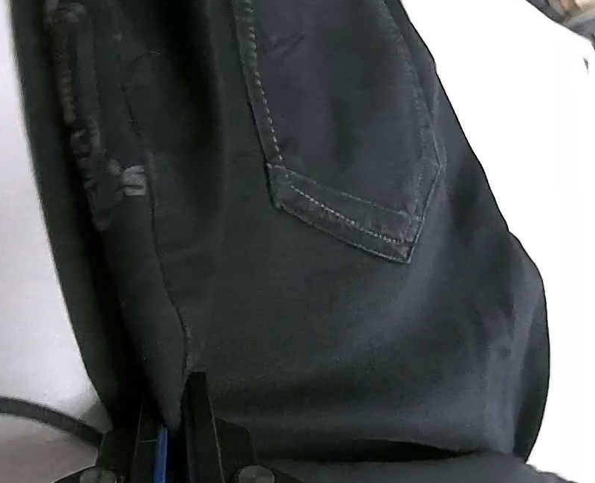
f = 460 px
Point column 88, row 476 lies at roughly 68 millimetres from the camera.
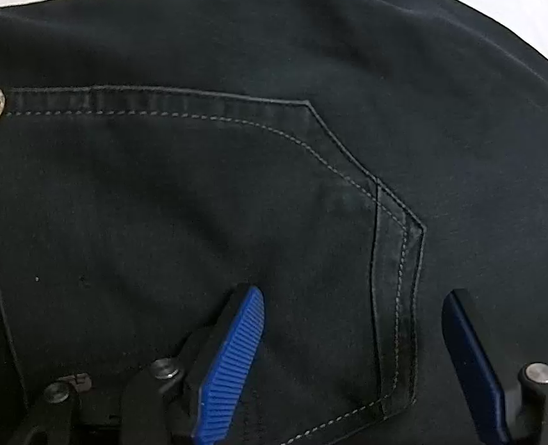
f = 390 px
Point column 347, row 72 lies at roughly 155 millimetres from the camera.
